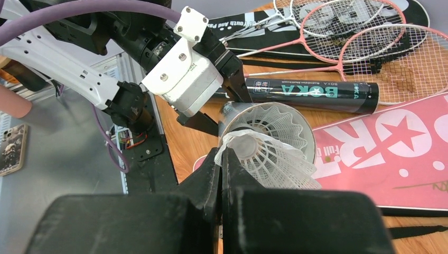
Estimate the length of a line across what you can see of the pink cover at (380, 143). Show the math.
Real span ~ 19.9 cm
Edge pixels: (380, 110), (380, 206)
Span in pixels = 206 - 110 = 96 px
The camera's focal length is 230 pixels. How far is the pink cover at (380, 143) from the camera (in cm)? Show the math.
Distance from the camera = focal length * real span / span in pixels = 230 * 19.9 / 96 = 47.7 cm
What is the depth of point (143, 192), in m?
0.520
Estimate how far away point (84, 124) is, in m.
0.651
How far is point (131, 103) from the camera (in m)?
0.483
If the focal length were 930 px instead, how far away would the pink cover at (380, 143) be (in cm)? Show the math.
Distance from the camera = focal length * real span / span in pixels = 930 * 19.9 / 96 = 192.8 cm
